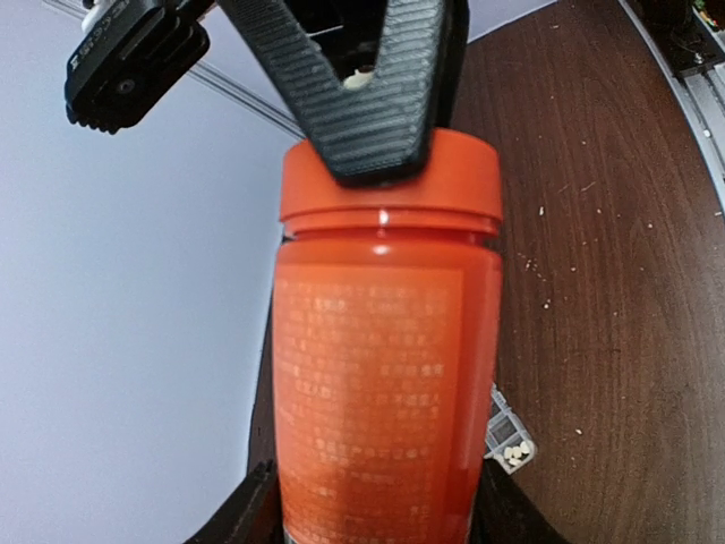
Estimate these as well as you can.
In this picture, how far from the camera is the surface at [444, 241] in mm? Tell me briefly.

The depth is 68 mm.

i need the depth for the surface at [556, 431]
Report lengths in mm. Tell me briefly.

292 mm or so.

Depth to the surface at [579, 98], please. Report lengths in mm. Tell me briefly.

370 mm or so.

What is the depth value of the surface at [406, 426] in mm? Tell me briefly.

It's 65 mm away.

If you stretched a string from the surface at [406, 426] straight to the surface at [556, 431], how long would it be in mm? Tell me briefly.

It comes to 294 mm.

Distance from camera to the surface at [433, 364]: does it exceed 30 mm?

Yes

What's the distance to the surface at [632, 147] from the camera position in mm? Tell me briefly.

Around 310 mm.

